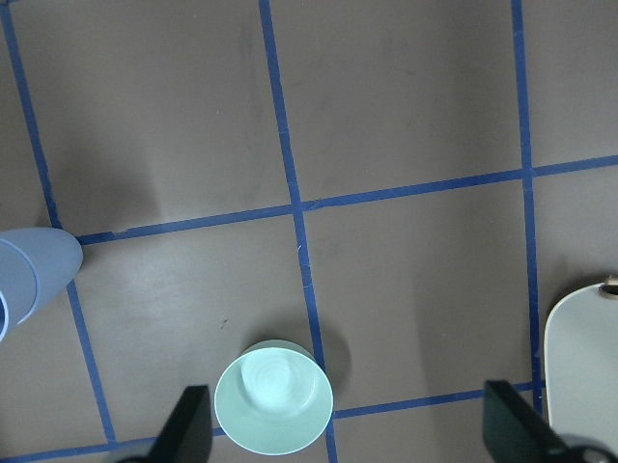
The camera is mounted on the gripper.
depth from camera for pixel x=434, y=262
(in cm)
47.1
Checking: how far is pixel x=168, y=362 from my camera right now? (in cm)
48.6
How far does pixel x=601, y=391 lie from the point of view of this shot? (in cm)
49.1
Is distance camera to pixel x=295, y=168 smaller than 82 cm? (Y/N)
Y
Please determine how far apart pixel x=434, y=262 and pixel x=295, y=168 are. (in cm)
17.5
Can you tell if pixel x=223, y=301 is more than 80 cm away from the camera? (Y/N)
N
